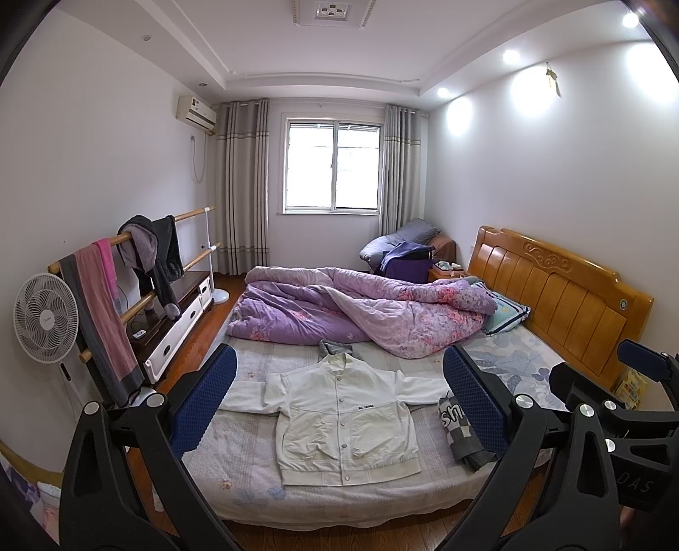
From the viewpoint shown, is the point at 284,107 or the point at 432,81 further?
the point at 284,107

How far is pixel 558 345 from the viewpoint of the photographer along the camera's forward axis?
109.7cm

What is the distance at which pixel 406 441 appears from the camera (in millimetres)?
721

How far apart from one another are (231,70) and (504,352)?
3.504 meters

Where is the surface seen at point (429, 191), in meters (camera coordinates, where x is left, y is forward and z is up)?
(-1.272, 3.475, 1.181)

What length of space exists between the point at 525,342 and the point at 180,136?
3.610 meters

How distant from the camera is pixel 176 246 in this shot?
1784 mm

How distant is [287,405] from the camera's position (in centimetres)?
85.8

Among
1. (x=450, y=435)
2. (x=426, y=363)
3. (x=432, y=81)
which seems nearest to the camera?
(x=450, y=435)

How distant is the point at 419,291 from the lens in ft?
5.102

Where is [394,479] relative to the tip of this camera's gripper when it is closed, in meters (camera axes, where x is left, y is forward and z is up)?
(-0.161, 0.460, -0.600)

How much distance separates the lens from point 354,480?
1.932 ft

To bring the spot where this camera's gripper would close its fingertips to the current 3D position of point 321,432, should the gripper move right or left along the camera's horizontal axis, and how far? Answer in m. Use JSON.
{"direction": "left", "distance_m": 0.069}

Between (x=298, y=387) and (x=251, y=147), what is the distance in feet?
10.405

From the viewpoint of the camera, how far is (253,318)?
4.458 feet

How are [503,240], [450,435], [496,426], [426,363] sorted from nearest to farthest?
[496,426] → [450,435] → [426,363] → [503,240]

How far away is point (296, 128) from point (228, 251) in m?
2.010

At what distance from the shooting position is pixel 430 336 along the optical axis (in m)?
1.272

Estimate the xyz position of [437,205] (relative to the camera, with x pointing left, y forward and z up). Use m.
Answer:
(-1.301, 3.265, 0.909)

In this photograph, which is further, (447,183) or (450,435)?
(447,183)

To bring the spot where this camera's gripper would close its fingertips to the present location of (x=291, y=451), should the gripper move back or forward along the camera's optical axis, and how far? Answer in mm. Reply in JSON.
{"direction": "forward", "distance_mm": 544}

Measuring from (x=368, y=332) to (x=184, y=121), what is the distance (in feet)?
9.260

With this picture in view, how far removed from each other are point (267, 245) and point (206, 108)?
81.31 inches

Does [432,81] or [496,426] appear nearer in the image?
[496,426]

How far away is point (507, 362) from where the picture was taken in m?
1.123

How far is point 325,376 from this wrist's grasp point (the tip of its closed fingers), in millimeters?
1012

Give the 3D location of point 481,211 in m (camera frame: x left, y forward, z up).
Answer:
(-1.394, 2.266, 0.609)
